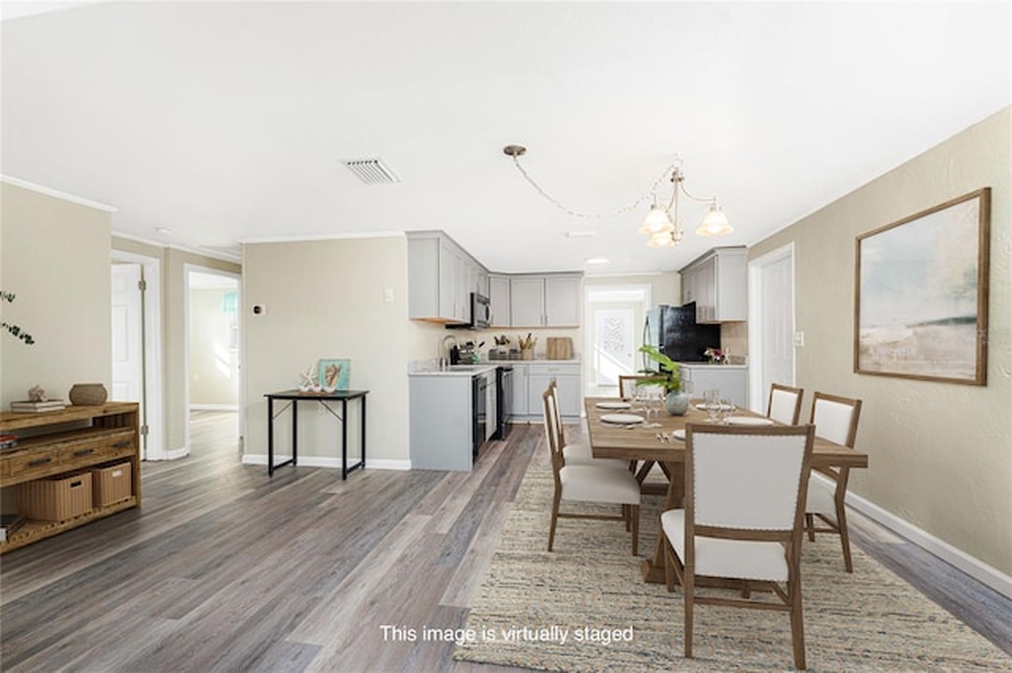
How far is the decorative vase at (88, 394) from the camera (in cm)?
297.7
